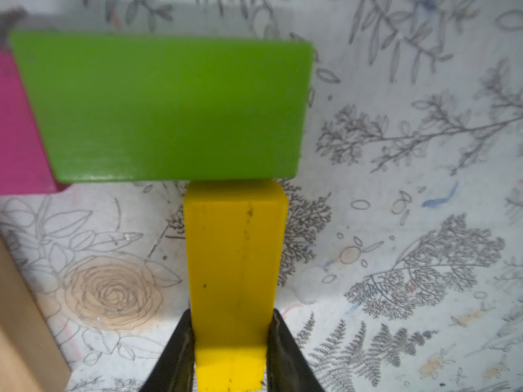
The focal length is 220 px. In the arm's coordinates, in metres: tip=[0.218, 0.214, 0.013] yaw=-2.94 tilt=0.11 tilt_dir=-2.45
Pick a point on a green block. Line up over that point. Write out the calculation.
Green block: at (171, 108)
Spot straight below the gripper: (232, 321)
Gap right in the image ≈ -0.016 m
Gap up in the image ≈ 0.082 m
Image right, in the arm's axes = (cos(yaw), sin(yaw)) = (cos(-2.94), sin(-2.94)) = (-0.980, -0.200)
Image up, in the arm's axes = (-sin(yaw), cos(yaw)) = (0.200, -0.980)
Move = gap right × image right + gap up × image up = -0.016 × (-0.980, -0.200) + 0.082 × (0.200, -0.980) = (0.032, -0.077) m
Target = tip + move = (0.218, 0.214) + (0.032, -0.077) = (0.250, 0.137) m
Distance to move = √(0.032² + (-0.077)²) = 0.083 m
Lined up already (within 0.02 m)? 0.083 ≥ 0.02, so no
